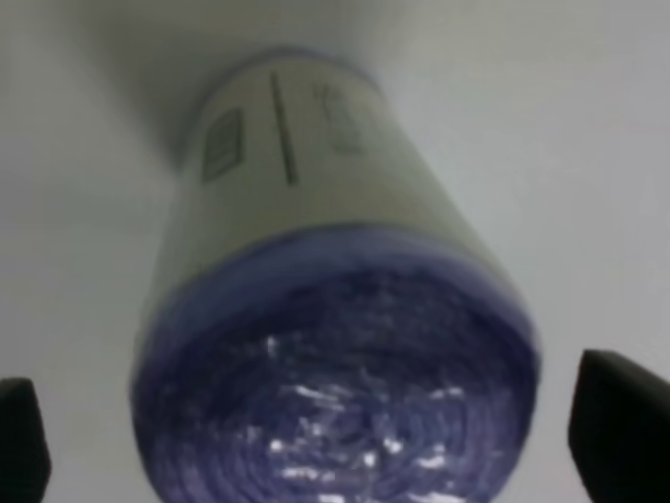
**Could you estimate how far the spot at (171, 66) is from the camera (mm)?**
~171 mm

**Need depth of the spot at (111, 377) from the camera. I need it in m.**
~0.217 m

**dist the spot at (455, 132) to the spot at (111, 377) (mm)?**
~137 mm

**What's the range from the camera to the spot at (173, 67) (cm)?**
~17.1 cm

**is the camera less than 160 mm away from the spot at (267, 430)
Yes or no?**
yes

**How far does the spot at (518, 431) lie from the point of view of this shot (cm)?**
~10.0 cm

